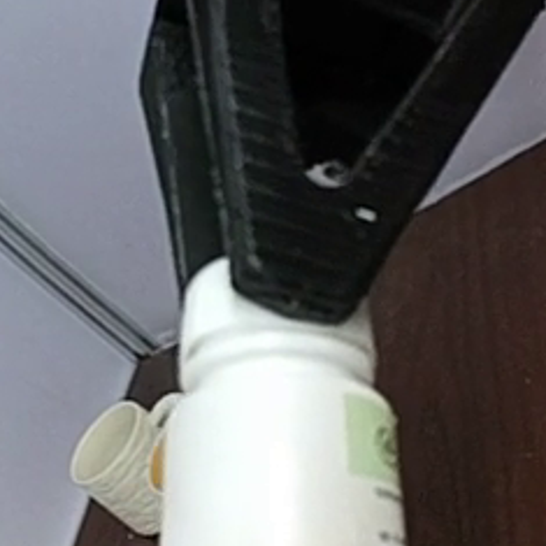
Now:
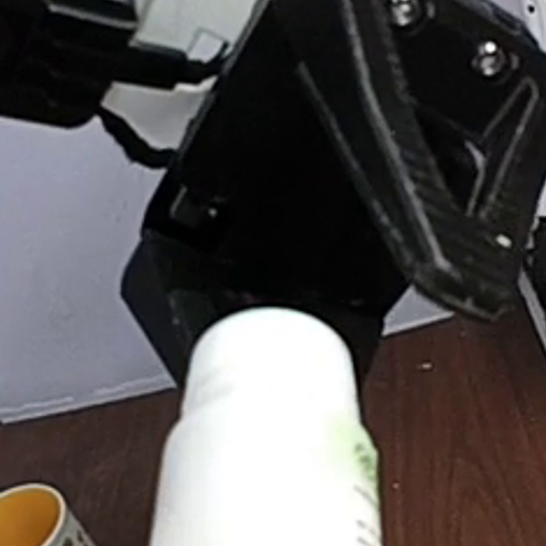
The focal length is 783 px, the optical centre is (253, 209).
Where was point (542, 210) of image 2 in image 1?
out of view
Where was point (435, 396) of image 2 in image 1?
out of view
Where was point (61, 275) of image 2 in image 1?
hidden
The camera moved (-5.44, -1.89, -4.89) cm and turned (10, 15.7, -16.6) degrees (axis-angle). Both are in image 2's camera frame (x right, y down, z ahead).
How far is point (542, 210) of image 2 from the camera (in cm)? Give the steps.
Match in image 1: out of view, so can't triangulate
Estimated depth ≈ 51.1 cm
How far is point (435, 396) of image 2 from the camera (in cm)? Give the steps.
Match in image 1: out of view, so can't triangulate
Estimated depth ≈ 64.3 cm
